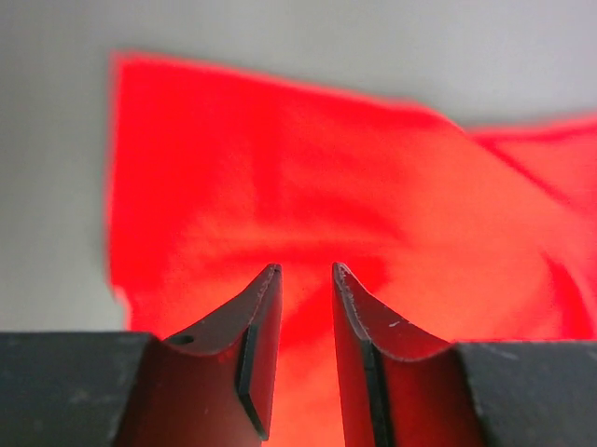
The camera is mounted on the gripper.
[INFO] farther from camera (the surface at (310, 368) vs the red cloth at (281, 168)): The surface at (310, 368).
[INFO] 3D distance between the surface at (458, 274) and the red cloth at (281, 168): 18.0cm.
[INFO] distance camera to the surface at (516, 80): 28.5cm.
